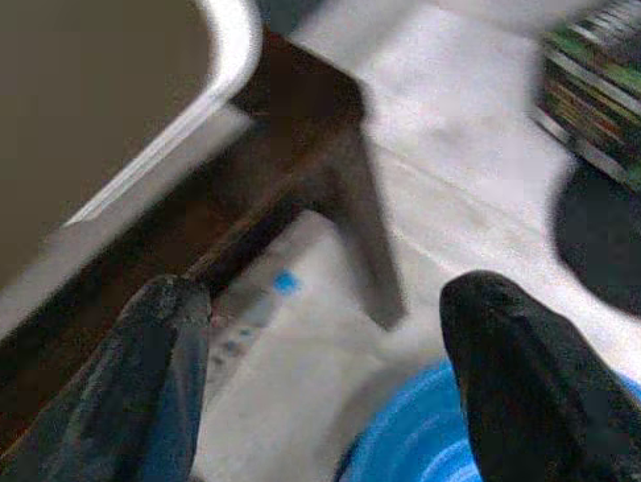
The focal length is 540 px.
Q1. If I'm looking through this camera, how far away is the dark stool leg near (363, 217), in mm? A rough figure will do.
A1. 460 millimetres.

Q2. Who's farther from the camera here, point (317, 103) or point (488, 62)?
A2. Point (488, 62).

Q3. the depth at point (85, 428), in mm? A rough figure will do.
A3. 58 millimetres.

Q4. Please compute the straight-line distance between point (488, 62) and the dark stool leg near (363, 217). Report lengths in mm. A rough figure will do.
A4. 515 millimetres.

